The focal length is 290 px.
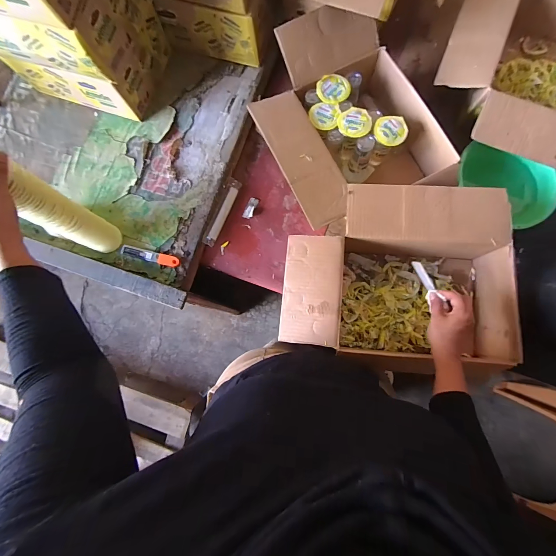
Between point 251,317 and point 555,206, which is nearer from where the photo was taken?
point 555,206

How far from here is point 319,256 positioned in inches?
23.60

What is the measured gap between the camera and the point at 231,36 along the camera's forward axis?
710 millimetres

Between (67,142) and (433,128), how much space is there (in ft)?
3.05

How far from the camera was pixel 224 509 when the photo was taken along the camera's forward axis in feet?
0.61

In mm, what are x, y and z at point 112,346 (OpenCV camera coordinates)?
(-800, 330, 1388)

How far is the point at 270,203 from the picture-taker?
76.1cm

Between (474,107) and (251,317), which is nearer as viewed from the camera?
(474,107)

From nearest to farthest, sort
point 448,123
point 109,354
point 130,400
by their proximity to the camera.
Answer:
point 448,123, point 130,400, point 109,354

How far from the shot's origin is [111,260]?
28.00 inches

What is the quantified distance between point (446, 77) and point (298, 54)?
34.2cm

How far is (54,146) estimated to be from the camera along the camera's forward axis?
2.559 ft

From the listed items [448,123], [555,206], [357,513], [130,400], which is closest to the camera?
[357,513]

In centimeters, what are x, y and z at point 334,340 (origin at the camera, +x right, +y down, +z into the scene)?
(11.2, 12.5, 57.2)

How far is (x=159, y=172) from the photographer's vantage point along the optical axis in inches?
29.75

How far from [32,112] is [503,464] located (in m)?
2.14

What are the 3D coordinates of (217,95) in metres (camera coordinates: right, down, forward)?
(-0.166, -0.495, 0.780)

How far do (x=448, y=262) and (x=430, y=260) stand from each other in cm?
4.2

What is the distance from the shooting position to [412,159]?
733 mm

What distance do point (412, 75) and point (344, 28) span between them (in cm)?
27.3

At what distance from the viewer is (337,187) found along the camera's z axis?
61.6 centimetres

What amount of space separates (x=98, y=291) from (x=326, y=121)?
4.274 feet

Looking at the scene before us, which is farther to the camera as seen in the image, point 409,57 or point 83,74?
point 409,57
